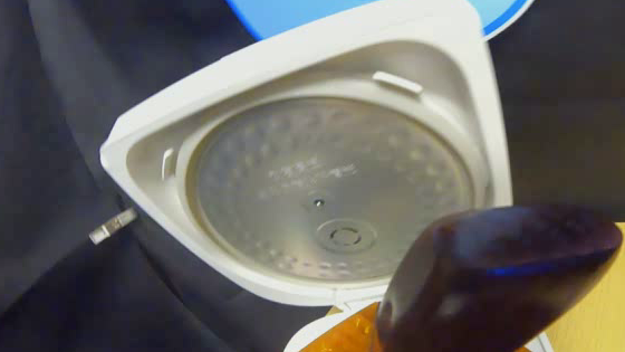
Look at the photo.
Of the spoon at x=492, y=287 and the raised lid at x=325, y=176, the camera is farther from the raised lid.
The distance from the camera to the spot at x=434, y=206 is 20.1 centimetres.
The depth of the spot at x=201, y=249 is 24.0 centimetres.
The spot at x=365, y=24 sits 13.3 centimetres from the camera.
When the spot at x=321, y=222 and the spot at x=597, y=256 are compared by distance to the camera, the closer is the spot at x=597, y=256.
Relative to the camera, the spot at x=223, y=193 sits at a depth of 21.0 centimetres.
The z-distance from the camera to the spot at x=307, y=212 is 21.5 centimetres.
